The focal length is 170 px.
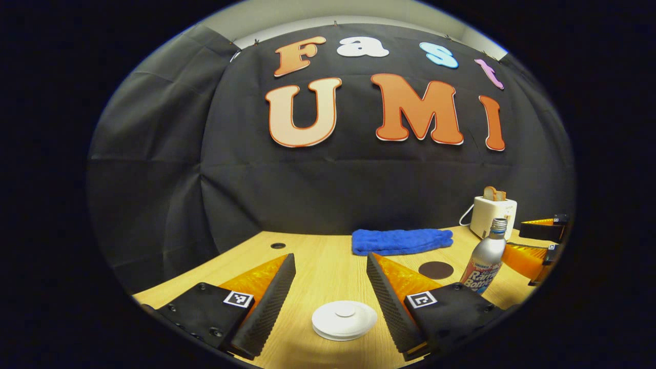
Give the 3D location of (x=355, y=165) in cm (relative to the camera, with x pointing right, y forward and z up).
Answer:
(9.7, 58.4, 9.6)

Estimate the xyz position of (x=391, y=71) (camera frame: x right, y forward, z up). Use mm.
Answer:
(256, 464, 539)

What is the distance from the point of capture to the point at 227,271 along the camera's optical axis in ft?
1.045

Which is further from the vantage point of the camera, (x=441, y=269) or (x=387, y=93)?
(x=387, y=93)

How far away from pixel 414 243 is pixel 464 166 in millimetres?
399

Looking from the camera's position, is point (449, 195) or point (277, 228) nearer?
point (449, 195)

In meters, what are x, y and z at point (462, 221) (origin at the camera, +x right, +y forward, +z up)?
(0.608, 0.548, -0.171)

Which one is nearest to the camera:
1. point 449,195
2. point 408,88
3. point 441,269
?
point 441,269

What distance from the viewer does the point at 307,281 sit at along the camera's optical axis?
0.336 m

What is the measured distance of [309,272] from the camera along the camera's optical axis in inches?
14.99

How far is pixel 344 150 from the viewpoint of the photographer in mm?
582

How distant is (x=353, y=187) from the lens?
603 millimetres

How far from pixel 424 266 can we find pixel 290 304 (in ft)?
1.134

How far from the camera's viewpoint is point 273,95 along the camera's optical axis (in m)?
0.590

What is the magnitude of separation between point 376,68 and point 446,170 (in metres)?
0.540

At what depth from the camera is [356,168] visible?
1.925 feet

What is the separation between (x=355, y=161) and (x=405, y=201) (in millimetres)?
256

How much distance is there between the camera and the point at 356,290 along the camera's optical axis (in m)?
0.288

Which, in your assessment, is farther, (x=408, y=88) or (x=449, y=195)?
(x=449, y=195)

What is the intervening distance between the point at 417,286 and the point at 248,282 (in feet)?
0.375

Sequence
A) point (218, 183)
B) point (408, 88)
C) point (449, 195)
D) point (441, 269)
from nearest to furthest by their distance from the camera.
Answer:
1. point (441, 269)
2. point (408, 88)
3. point (449, 195)
4. point (218, 183)

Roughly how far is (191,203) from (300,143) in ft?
1.808

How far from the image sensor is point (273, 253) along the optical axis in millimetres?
486
